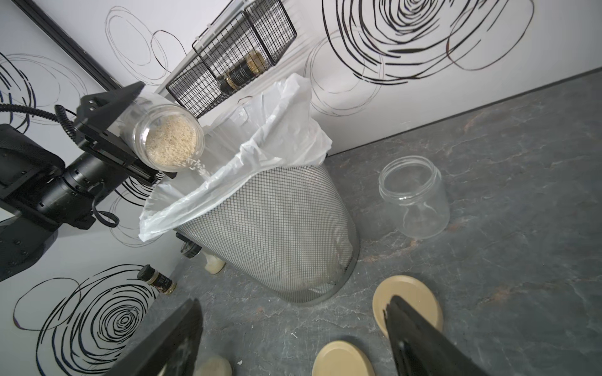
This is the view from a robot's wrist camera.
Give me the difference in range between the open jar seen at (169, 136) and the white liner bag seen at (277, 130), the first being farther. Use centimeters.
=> around 5.1 cm
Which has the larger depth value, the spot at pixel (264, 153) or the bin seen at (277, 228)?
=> the bin seen at (277, 228)
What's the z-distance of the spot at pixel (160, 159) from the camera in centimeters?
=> around 27.7 cm
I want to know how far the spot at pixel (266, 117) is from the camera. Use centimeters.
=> around 38.3 cm
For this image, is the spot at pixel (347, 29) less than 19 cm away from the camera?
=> no
